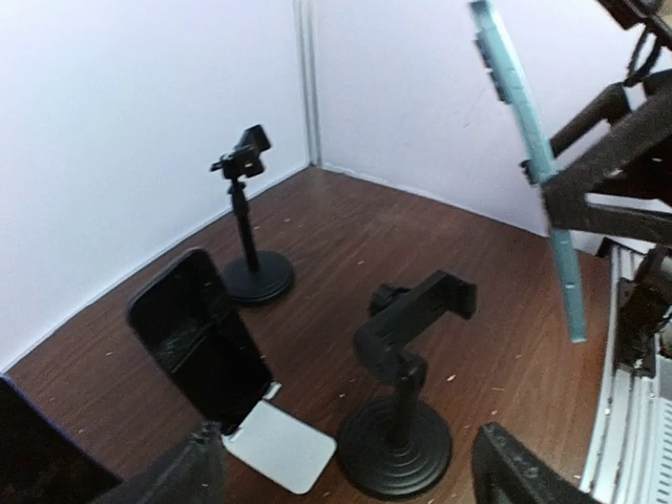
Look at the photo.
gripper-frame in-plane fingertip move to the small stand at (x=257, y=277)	131 millimetres left; 139 millimetres down
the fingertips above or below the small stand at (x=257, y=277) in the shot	below
